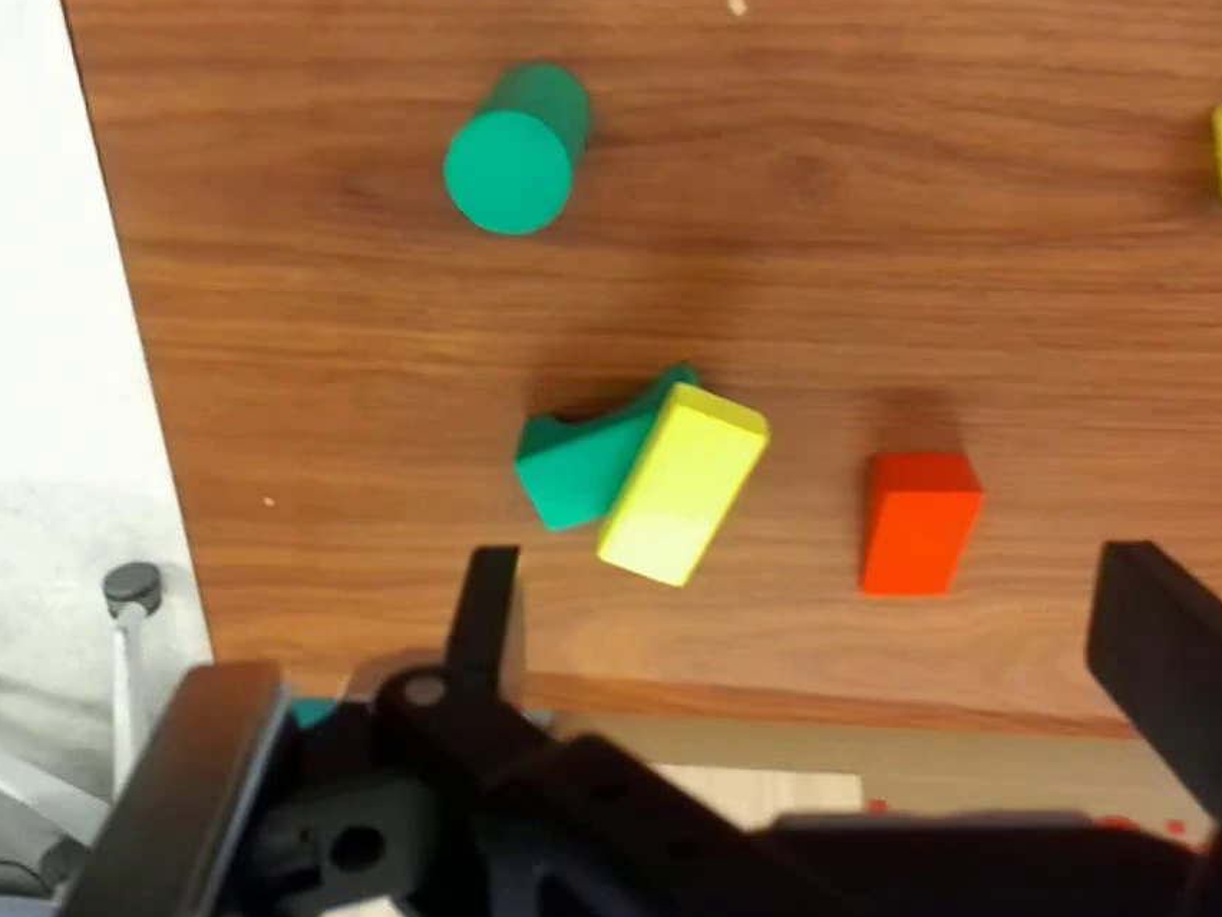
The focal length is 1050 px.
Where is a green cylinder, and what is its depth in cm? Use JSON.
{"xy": [517, 145], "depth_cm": 25.5}
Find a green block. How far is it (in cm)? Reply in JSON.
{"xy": [574, 458], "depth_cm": 32.9}
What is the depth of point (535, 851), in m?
0.089
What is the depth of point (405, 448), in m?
0.366
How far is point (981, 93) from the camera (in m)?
0.292
